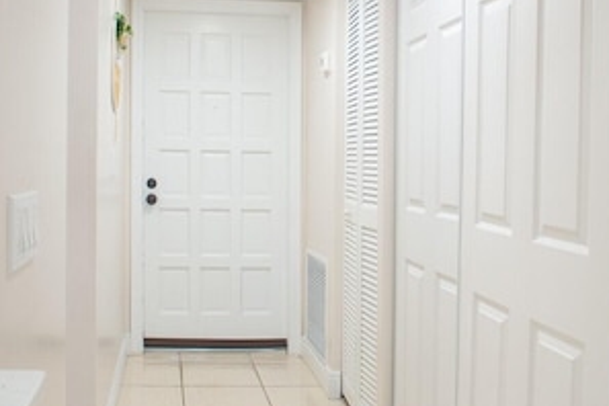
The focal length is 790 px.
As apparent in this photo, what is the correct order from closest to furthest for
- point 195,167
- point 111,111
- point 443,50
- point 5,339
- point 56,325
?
1. point 5,339
2. point 56,325
3. point 443,50
4. point 111,111
5. point 195,167

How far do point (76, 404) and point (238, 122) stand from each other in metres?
2.66

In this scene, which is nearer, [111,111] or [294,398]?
[111,111]

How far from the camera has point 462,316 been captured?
2.40 m

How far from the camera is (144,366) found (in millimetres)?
4828

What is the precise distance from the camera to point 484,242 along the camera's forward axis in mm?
2199

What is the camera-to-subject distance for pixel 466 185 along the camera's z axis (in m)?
2.33

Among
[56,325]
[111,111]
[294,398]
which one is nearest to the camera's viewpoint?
[56,325]

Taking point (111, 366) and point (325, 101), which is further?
point (325, 101)

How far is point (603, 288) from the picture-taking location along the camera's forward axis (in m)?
1.56

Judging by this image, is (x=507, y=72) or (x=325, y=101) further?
(x=325, y=101)

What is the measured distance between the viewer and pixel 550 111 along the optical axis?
1.81m

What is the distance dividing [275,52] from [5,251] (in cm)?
401

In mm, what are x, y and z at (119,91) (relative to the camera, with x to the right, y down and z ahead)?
(-918, -561, 3996)

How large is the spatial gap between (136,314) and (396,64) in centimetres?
273

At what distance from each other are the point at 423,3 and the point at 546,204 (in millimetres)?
1271

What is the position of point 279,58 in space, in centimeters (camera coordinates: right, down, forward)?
(-16, -95, 519)

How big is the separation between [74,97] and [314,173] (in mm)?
2215

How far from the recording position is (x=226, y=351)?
522 cm

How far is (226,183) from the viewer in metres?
5.21

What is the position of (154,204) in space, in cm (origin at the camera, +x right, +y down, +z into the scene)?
(-96, 0, 516)

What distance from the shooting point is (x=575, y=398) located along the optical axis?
1703 millimetres

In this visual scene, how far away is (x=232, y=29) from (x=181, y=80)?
18.6 inches
